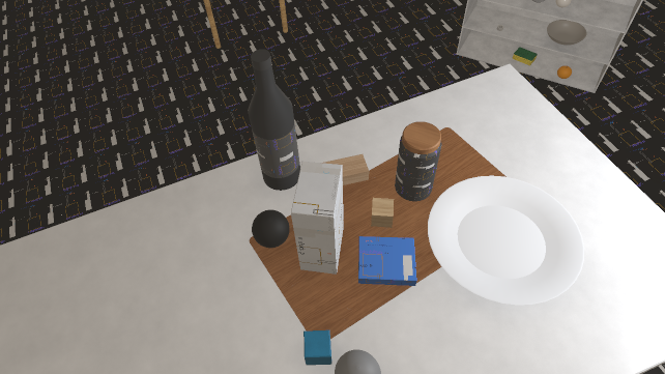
[INFO] farther from lens, the box at (318, 217) or the block at (382, 212): block
[INFO] distance camera to the spot at (388, 147) (centimetres): 103.0
[INFO] camera depth of the spot at (492, 293) (centimetres): 82.7
[INFO] est. distance the box at (318, 217) to the bottle at (272, 126) (centimetres): 19.1
[INFO] depth order the spot at (408, 278) vs the spot at (562, 12) - farther: spot at (562, 12)
